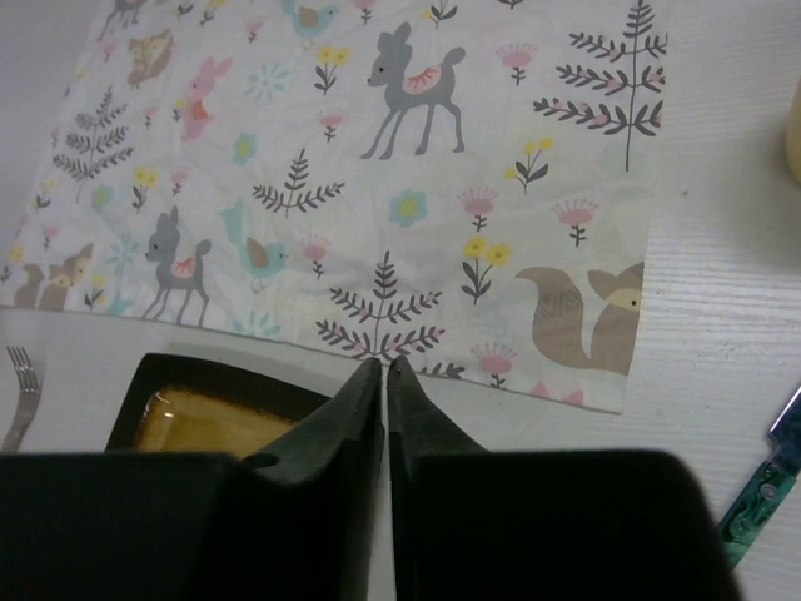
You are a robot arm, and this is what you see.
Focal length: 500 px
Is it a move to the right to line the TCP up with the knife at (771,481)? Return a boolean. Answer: true
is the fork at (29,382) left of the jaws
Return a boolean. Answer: true
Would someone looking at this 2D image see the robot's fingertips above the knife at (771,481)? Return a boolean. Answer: true
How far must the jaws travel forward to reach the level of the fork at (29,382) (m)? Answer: 0.134 m
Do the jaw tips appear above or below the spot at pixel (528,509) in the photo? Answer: above
